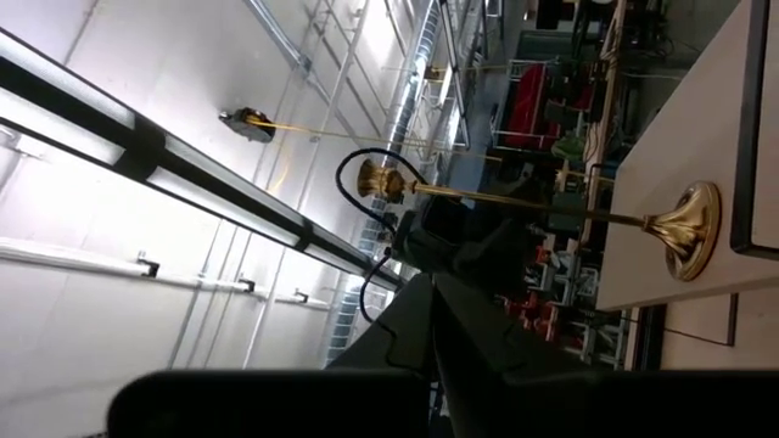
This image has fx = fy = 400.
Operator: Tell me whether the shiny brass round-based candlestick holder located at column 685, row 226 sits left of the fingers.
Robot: no
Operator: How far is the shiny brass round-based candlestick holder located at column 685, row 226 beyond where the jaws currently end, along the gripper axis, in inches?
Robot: ~5.9 inches
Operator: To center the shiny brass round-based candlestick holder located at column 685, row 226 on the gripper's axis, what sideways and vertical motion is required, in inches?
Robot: right 7.4 inches; down 1.6 inches
